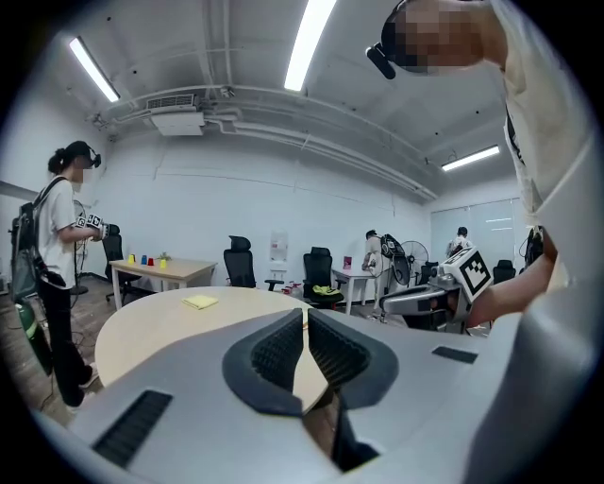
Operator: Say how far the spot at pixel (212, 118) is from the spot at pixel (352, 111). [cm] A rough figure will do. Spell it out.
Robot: two hundred forty-seven centimetres
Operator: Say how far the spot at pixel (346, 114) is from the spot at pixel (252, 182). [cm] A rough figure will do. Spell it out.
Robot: two hundred twenty-two centimetres
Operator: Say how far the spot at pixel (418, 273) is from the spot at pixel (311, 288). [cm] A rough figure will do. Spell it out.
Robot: two hundred seventy-one centimetres
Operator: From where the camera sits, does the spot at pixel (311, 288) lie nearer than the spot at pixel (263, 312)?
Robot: no
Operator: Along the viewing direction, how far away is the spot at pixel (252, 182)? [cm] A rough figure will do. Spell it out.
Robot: two hundred twenty-three centimetres
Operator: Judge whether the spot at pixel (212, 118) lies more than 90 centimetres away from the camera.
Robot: yes
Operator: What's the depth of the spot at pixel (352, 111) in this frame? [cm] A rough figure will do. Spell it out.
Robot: two hundred eleven centimetres
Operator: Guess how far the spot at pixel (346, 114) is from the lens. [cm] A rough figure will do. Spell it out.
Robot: two hundred fifteen centimetres
